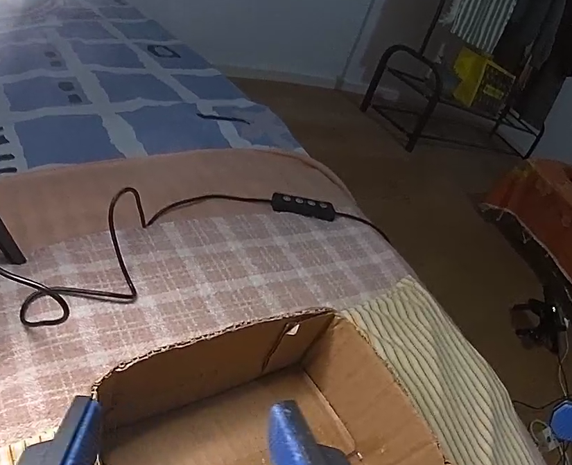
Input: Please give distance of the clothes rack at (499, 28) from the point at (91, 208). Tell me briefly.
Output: About 209.7 centimeters, straight-line.
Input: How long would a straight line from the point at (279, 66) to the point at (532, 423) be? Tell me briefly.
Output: Straight line: 165.3 centimeters.
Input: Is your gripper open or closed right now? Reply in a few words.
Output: It's open
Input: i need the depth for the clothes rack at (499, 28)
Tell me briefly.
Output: 171.9 centimeters.
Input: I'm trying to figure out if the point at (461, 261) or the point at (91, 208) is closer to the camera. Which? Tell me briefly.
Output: It's the point at (91, 208).
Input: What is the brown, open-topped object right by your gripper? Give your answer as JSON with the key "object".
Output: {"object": "cardboard box"}
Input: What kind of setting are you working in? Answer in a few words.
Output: A bedroom, over a bed
